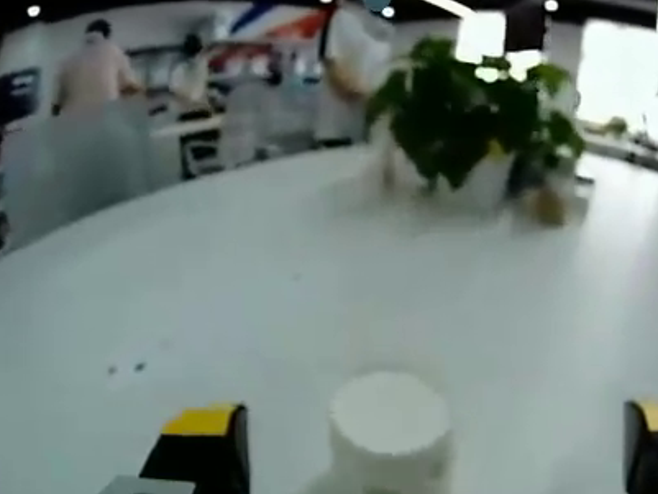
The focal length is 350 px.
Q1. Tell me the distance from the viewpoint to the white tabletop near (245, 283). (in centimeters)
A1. 39.3

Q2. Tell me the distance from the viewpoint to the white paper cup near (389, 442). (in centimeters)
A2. 11.9

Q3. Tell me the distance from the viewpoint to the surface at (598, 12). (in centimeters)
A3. 291.8

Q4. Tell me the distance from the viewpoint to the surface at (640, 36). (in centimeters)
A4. 256.0

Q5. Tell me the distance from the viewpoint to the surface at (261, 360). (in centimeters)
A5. 28.0

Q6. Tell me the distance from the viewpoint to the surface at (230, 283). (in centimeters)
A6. 39.5

